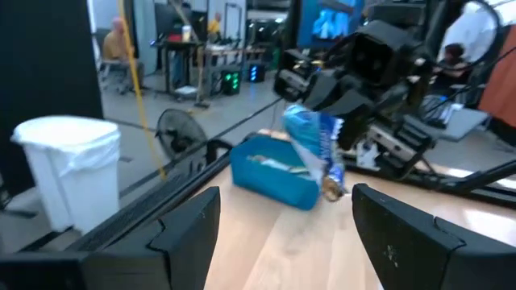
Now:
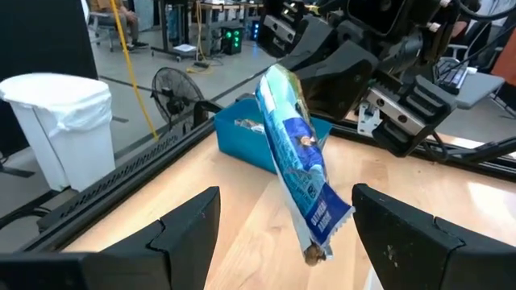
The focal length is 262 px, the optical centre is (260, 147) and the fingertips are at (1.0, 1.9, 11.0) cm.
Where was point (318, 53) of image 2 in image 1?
[327, 100]
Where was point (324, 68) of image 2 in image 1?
[333, 111]
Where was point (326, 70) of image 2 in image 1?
[334, 112]
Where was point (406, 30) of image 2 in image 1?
[394, 80]
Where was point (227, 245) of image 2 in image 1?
[249, 268]
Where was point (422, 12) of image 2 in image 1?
[403, 68]
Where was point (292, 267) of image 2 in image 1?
[310, 287]
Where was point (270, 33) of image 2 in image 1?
[284, 83]
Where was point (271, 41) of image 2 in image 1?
[284, 89]
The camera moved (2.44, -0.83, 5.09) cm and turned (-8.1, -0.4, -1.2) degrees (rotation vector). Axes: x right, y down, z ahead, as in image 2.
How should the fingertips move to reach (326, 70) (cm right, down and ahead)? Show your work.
Match in image 1: (334, 112)
Lens distortion: small, but the parallax is too slight for a reliable depth
Depth by eye ≈ 18.5 cm
Right of the camera = (x - centre x) * depth / focal length = (326 - 260) * 18.5 / 262 = 4.7 cm
Down from the camera = (y - centre y) * depth / focal length = (70 - 147) * 18.5 / 262 = -5.4 cm
From the fingertips = (right, down, depth) - fingertips = (4.7, -5.4, 18.5) - (1.0, 1.9, 11.0) = (3.7, -7.3, 7.5) cm
Between the fingers? no
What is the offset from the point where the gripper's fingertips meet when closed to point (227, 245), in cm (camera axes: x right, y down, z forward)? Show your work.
Match in image 1: (249, 268)
Lens distortion: small
With the camera's turn undone = (249, 268) rotated by (8.1, 0.4, 1.2) degrees = (249, 225)
Shift in x = 249 - 227 = 22 px
Pixels from centre = 249 - 260 = -11 px
Depth = (focal length * move right - pixels from centre * move ahead) / shift = (262 * 2.44 - (-11) * 5.09) / 22 = (639.28 - (-55.99)) / 22 = 695.27 / 22 = 31.6 cm
Right of the camera = (x - centre x) * depth / focal length = (227 - 260) * 31.6 / 262 = -4.0 cm
Down from the camera = (y - centre y) * depth / focal length = (245 - 147) * 31.6 / 262 = 11.8 cm
From the fingertips = (right, down, depth) - fingertips = (-4.0, 11.8, 31.6) - (1.0, 1.9, 11.0) = (-5.0, 9.9, 20.6) cm
Between the fingers? no
